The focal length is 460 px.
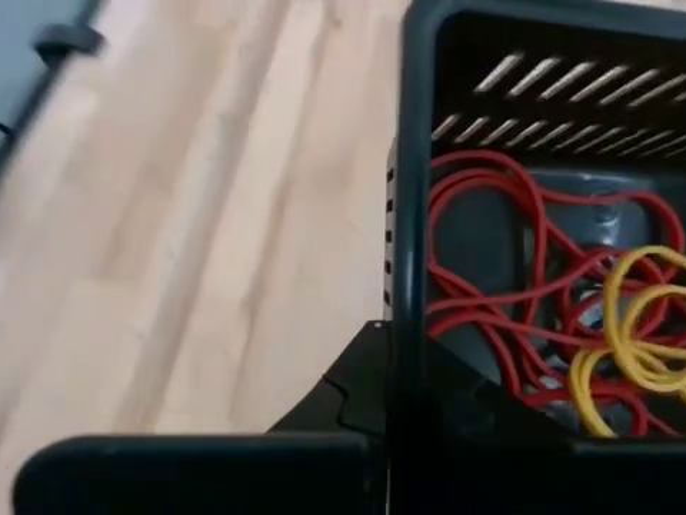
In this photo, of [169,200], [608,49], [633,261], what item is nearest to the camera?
[608,49]

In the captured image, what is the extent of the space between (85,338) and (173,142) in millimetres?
175

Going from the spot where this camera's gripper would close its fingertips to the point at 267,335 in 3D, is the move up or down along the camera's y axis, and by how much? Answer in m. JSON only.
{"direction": "down", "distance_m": 0.036}

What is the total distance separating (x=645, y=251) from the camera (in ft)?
0.555

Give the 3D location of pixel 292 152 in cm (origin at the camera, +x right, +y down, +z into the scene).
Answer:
(-4.3, -8.9, 39.4)

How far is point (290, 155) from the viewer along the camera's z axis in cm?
39.3

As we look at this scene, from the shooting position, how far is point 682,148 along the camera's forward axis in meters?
0.166

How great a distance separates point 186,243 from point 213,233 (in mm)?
22

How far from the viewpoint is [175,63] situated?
17.04 inches

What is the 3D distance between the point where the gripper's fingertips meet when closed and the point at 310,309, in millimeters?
228

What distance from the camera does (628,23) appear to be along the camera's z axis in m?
0.102

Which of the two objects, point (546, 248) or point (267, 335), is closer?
point (546, 248)

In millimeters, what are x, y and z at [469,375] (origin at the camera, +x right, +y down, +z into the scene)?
(21, 19, 75)

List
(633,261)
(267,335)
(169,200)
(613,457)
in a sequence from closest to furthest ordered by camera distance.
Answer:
(613,457) → (633,261) → (267,335) → (169,200)

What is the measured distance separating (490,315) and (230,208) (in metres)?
0.256

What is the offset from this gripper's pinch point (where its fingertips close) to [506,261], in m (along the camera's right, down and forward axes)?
(0.051, -0.018, 0.063)

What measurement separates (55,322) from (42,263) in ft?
0.163

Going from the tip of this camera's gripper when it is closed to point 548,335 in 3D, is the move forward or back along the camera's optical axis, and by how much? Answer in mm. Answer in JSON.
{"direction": "forward", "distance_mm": 56}

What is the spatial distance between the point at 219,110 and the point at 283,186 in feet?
0.328

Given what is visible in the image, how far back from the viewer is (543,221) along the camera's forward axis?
0.172m

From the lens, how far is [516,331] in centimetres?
16.5

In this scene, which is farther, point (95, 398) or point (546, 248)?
point (95, 398)

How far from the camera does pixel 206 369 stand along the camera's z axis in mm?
312

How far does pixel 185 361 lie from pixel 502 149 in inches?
9.68

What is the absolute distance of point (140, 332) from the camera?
1.054 feet

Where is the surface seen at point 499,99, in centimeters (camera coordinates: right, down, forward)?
(4.6, -4.7, 13.6)

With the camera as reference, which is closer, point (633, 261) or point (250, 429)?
point (633, 261)
